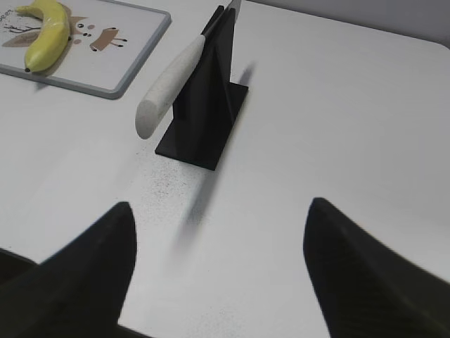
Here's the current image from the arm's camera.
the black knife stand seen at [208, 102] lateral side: Left.
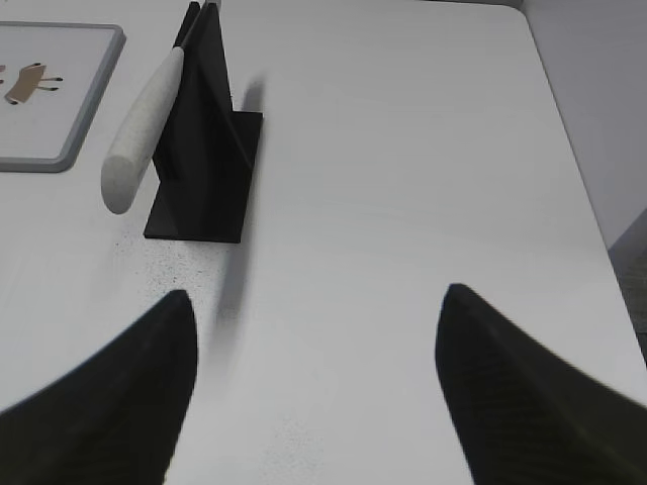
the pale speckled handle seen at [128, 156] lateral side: Left.
